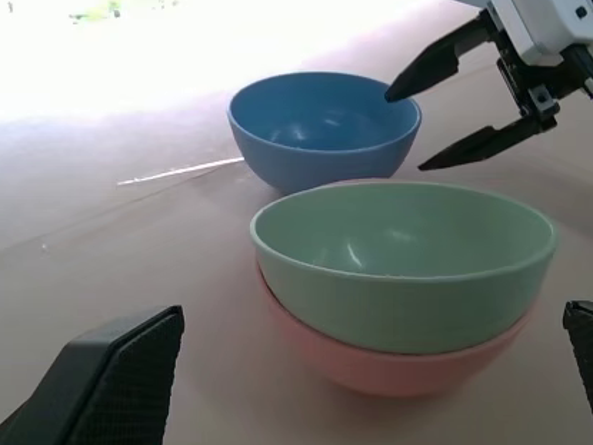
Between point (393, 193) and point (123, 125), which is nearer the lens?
point (393, 193)
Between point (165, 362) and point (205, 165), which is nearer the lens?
point (165, 362)
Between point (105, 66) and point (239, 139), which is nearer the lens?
point (239, 139)
